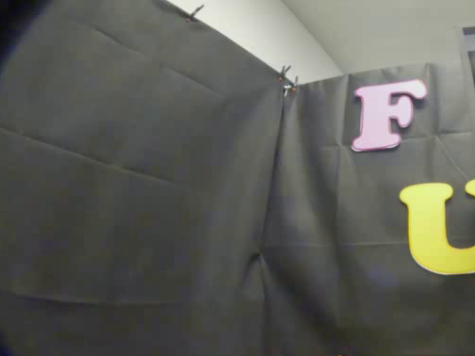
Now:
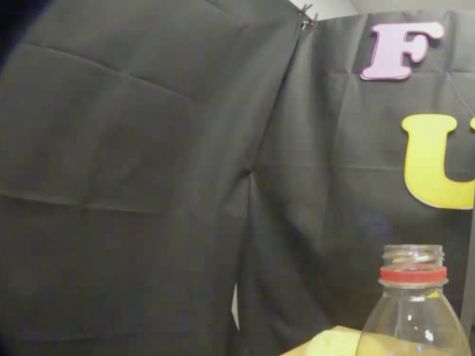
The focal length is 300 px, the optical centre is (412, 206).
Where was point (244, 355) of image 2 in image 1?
out of view
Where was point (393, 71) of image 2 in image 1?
[383, 139]
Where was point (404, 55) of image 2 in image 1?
[391, 120]
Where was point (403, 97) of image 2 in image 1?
[397, 165]
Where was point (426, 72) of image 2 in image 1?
[415, 137]
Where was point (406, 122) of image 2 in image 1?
[404, 194]
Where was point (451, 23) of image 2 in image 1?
[432, 78]
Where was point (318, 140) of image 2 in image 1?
[320, 218]
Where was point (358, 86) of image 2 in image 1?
[351, 158]
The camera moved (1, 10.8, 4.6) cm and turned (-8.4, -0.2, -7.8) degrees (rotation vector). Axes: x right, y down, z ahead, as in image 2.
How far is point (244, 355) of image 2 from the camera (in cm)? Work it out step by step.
In image 1: out of view, so can't triangulate
Depth ≈ 90.7 cm
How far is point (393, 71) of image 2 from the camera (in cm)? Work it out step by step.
In image 1: (383, 139)
Lens distortion: too large to triangulate
Depth ≈ 99.0 cm
